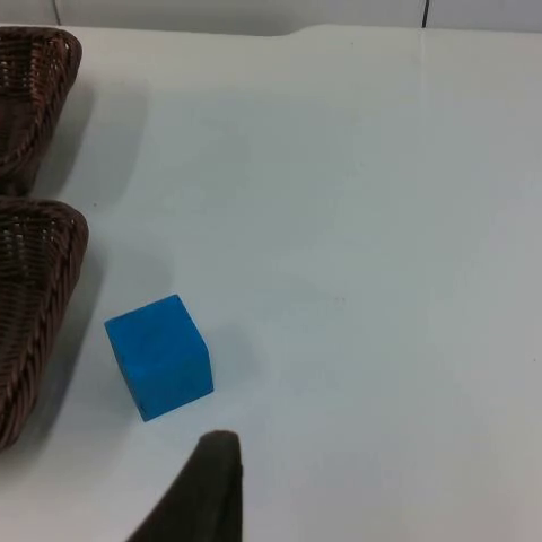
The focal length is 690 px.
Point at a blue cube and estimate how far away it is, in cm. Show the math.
Position in the image: (159, 355)
Edges: (141, 308), (184, 405)
Span in pixels = sqrt((184 - 141)^2 + (405 - 308)^2) = 106 px
Physical span ≈ 6.8 cm
Depth = focal length * physical span / span in pixels = 690 * 6.8 / 106 = 44.3 cm
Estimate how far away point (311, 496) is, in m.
0.40
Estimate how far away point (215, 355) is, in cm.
46.6
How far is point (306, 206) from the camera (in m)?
0.56
